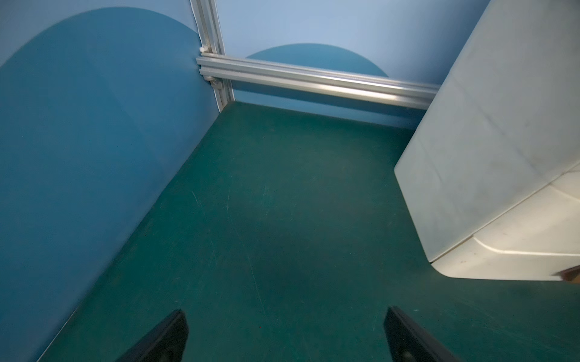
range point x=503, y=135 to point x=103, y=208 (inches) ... 18.4
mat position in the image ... x=282, y=204
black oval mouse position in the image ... no black oval mouse in this image
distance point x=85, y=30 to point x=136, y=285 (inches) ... 11.5
